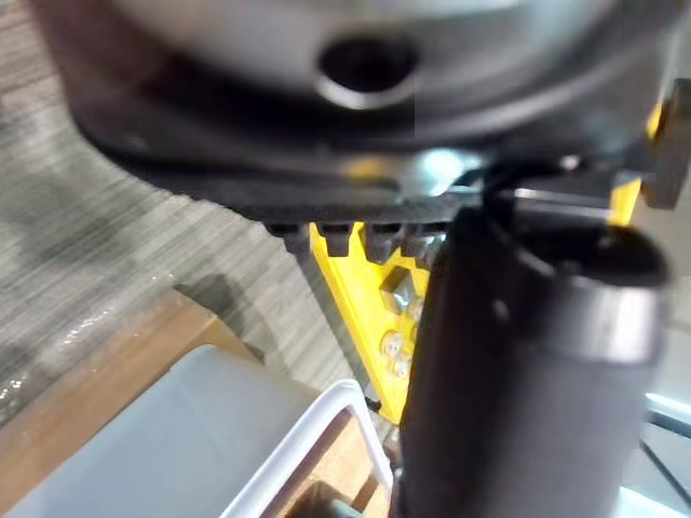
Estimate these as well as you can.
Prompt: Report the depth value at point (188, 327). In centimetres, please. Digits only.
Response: 61.3

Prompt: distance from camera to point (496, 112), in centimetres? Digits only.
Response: 4.4

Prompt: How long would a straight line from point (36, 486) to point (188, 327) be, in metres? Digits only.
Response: 0.317

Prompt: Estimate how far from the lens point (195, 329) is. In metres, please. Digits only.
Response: 0.601

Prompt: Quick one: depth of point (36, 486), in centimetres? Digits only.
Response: 48.4

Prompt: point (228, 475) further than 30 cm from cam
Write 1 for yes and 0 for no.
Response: 1

